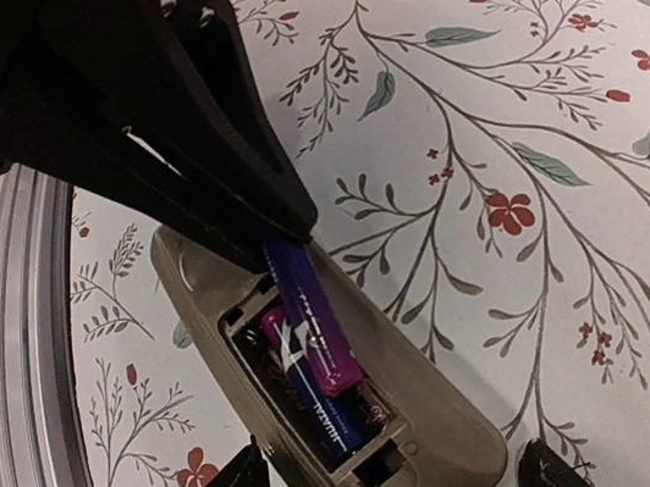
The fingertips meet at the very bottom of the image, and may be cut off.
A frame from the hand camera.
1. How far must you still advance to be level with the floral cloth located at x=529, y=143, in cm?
7.2cm
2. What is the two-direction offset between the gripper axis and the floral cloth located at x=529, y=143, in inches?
1.9in right; 2.5in up
